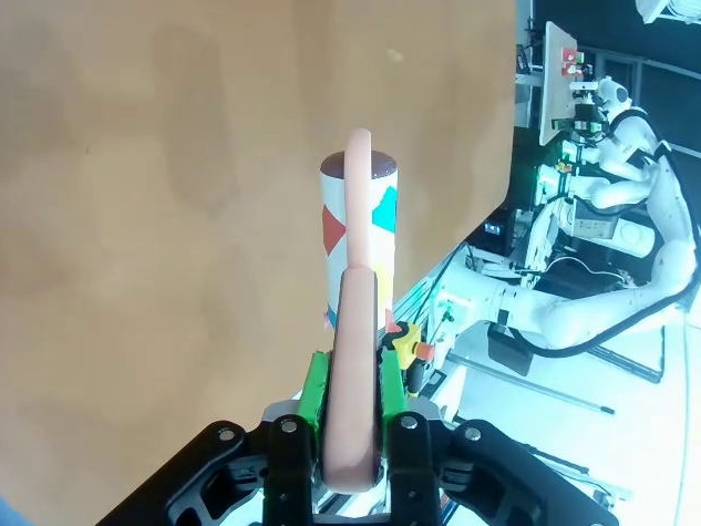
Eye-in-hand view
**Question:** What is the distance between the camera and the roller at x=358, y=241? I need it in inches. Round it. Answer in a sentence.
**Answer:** From the look of it, the roller at x=358, y=241 is 7 inches from the camera.

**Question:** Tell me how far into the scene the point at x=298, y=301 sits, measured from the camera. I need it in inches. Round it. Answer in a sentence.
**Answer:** The point at x=298, y=301 appears at a camera distance of 17 inches.

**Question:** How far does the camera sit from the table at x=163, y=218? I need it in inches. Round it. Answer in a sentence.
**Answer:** Looking through the camera, the table at x=163, y=218 is about 11 inches away.

